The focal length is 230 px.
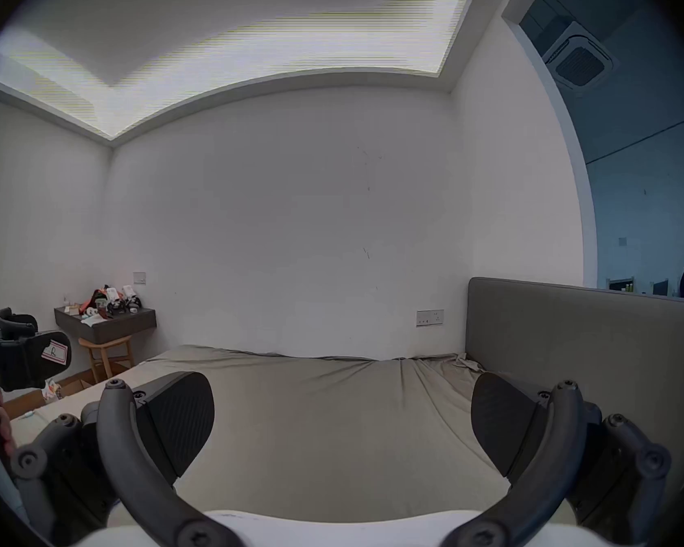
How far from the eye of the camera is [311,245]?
62.7 centimetres

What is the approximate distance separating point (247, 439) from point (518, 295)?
568 mm

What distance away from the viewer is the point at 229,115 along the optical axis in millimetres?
594

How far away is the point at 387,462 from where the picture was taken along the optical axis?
253 mm

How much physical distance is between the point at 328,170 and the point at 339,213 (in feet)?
0.429

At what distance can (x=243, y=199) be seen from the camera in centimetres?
62.1

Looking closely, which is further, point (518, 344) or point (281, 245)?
point (281, 245)

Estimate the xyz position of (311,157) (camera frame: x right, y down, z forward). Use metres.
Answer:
(-0.087, -0.331, 0.603)

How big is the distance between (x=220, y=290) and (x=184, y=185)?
0.381 m

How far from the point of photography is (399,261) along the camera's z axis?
2.043ft

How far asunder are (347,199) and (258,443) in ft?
1.933

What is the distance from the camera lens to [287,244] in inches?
24.74

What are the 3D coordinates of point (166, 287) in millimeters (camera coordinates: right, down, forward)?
(-613, 54, 660)

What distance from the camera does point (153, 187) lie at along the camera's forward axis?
62.3cm

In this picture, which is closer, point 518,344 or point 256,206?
point 518,344

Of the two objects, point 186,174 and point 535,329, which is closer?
point 535,329

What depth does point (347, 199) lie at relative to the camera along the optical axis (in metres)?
0.612

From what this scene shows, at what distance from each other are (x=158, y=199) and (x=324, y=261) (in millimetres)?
647

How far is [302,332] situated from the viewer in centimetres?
64.8

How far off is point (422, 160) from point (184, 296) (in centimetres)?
86.8

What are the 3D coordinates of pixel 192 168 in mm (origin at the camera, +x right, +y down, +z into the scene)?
(-501, -346, 616)
